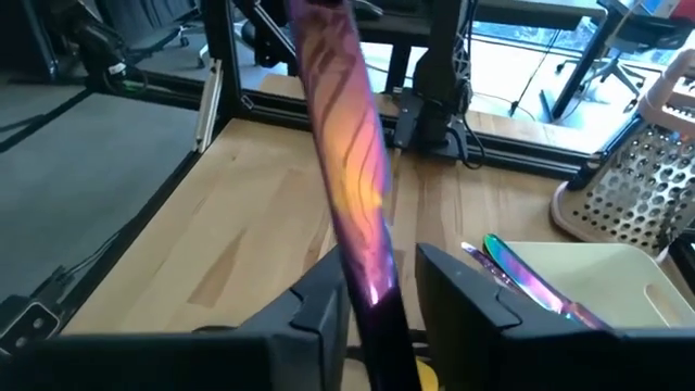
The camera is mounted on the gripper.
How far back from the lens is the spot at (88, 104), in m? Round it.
2.10 meters, roughly.
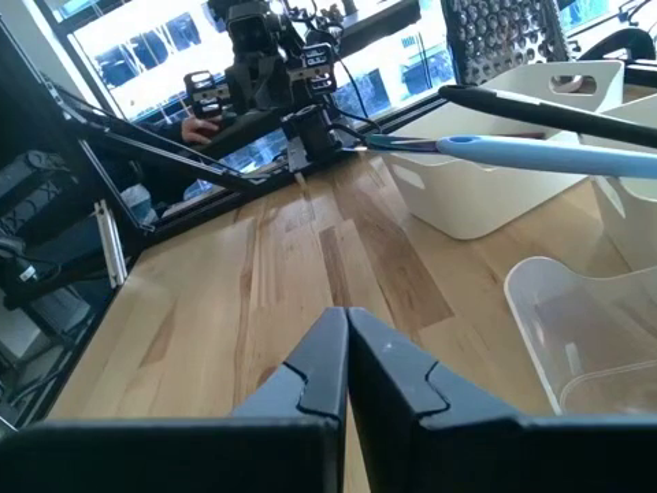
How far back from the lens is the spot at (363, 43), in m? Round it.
1.21 meters, roughly.
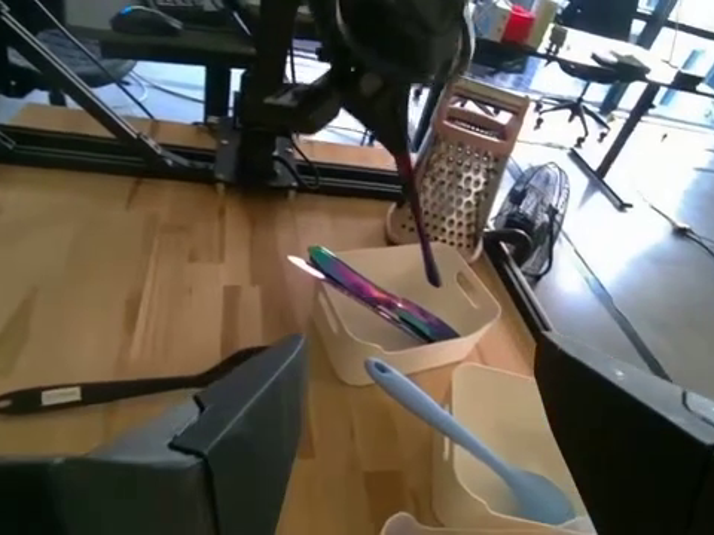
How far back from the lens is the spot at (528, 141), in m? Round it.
3.61 meters, roughly.
